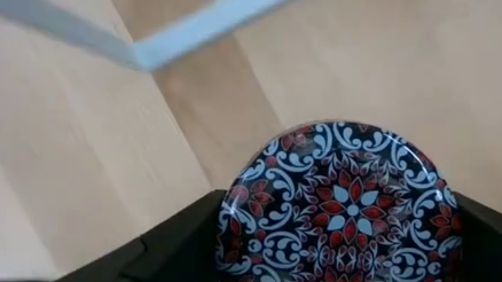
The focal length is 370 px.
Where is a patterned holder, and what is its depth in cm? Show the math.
Pixel: (339, 248)
Edge pixels: (218, 237), (460, 237)
Apparent span = 460 - 218 = 242 px
Physical span ~ 5.8 cm
Depth = focal length * physical span / apparent span = 370 * 5.8 / 242 = 8.9 cm
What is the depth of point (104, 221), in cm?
19.8
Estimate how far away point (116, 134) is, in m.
0.196
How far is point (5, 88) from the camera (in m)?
0.192
